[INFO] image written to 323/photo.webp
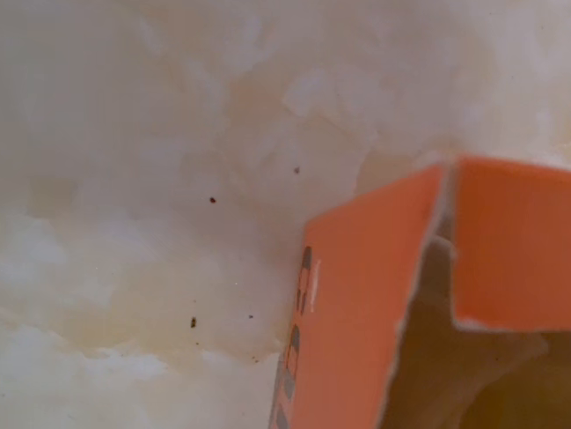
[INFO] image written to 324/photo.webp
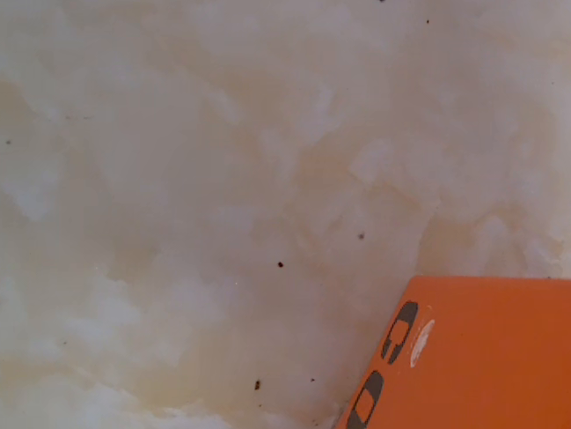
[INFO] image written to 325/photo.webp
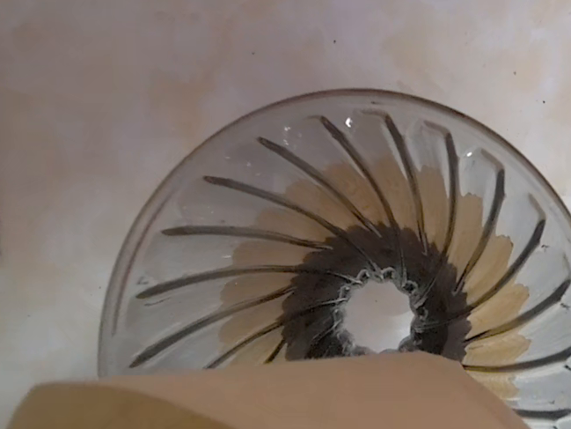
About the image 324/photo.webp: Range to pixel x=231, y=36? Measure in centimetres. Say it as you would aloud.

sixteen centimetres

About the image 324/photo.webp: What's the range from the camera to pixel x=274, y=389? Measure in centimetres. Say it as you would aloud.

sixteen centimetres

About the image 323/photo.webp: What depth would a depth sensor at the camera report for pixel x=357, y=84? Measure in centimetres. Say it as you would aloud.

sixteen centimetres

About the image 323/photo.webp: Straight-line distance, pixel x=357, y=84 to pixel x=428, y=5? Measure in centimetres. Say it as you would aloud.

three centimetres

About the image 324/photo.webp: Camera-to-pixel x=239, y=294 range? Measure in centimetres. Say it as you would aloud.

sixteen centimetres

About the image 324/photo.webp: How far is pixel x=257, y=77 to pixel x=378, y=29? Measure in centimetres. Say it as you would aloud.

three centimetres

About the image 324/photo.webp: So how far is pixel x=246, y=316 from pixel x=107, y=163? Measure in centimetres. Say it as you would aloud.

five centimetres

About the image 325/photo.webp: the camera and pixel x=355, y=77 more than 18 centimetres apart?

yes

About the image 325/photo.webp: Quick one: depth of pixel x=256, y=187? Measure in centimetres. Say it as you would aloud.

fifteen centimetres

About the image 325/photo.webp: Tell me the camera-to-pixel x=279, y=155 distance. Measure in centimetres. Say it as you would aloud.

fourteen centimetres

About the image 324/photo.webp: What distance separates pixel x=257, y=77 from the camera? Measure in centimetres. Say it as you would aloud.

sixteen centimetres

